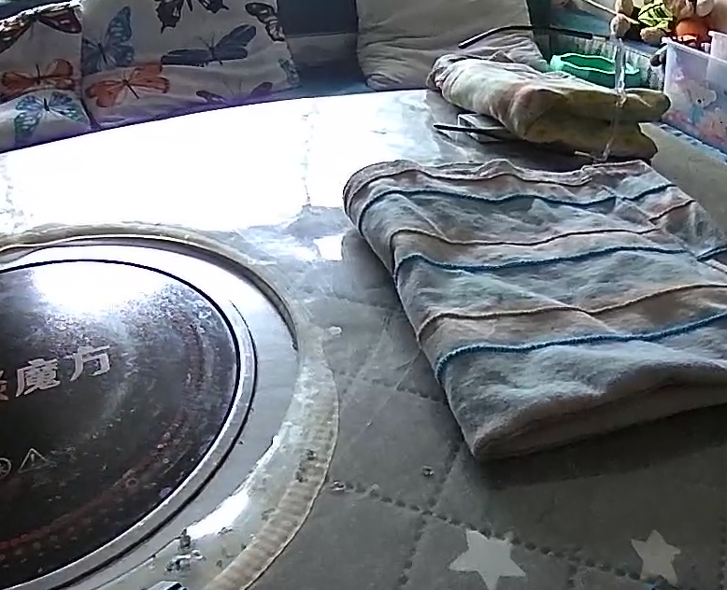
Distance of the spot at pixel x=675, y=76 from the lens, in centimetres? 173.8
is the camera less than 40 cm away from the spot at pixel x=585, y=387
Reply YES or NO. YES
In this image, which is closer: the spot at pixel x=391, y=355 or the spot at pixel x=202, y=489? spot at pixel x=202, y=489
